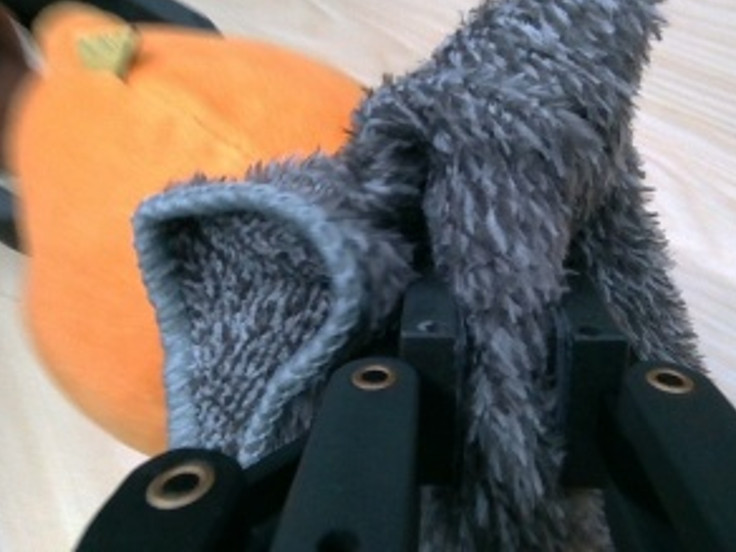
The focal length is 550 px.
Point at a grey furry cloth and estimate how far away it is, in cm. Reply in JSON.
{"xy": [482, 180], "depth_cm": 7.9}
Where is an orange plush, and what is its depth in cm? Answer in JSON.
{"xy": [155, 104], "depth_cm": 12.5}
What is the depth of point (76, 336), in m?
0.12
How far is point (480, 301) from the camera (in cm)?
7.8
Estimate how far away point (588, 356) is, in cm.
7.2
